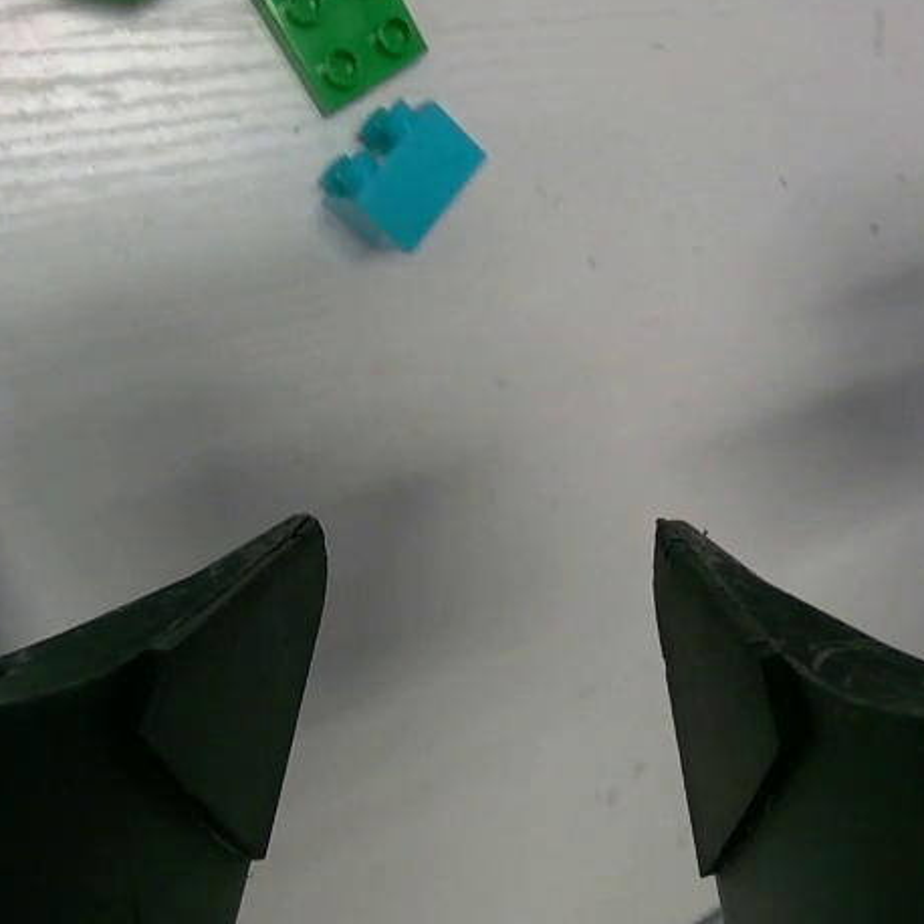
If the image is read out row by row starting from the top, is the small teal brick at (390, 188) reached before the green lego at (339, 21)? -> no
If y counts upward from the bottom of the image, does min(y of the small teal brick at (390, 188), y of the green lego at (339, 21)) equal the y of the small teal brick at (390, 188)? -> yes
